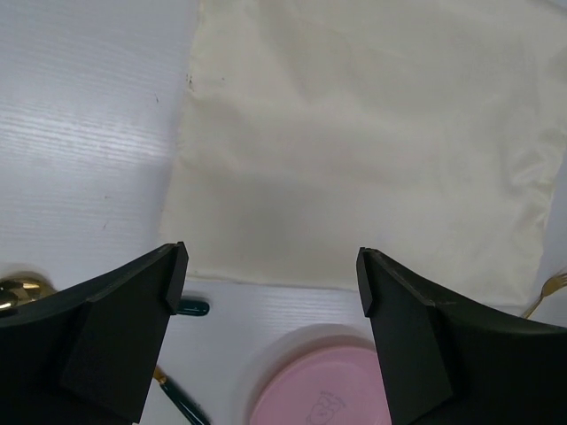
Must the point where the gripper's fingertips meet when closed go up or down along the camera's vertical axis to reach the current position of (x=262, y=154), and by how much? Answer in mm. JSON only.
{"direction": "up", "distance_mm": 75}

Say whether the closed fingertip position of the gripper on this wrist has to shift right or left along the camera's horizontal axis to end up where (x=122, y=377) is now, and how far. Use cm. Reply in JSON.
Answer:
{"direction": "left", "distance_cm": 4.1}

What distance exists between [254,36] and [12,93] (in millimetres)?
202

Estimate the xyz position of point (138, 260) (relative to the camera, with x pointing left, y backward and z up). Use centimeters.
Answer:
(5.2, -12.4, -1.6)

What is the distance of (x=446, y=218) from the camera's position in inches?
16.16

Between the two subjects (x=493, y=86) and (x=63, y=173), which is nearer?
(x=63, y=173)

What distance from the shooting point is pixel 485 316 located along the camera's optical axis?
7.6cm

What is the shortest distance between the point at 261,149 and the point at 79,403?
0.903ft

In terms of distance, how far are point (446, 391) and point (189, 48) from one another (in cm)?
31.2

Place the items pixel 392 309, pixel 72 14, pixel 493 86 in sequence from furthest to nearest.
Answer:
pixel 493 86 > pixel 72 14 > pixel 392 309

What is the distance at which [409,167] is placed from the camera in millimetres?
384

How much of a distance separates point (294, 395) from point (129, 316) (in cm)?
34.5

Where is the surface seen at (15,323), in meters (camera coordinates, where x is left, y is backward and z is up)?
(0.052, -0.067, -0.021)

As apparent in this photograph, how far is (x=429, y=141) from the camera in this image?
38.5 centimetres

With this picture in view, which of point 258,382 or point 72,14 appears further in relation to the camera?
point 258,382

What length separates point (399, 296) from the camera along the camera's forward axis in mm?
104

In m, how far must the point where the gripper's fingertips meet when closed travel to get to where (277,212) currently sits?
0.20

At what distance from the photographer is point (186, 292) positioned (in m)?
0.34

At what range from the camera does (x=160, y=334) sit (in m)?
0.13

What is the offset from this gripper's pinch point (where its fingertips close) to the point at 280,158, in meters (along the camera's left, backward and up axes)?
(-0.003, -0.190, 0.072)

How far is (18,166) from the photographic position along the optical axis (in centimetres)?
28.1

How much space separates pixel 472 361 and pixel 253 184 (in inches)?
11.24

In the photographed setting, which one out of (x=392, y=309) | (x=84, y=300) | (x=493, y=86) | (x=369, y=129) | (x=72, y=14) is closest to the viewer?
(x=84, y=300)

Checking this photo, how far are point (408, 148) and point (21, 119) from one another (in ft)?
1.19

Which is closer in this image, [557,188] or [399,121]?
[399,121]

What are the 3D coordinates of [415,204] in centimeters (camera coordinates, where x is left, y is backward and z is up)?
(-15.0, -39.4, 1.3)

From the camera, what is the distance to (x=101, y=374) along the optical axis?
9.0cm
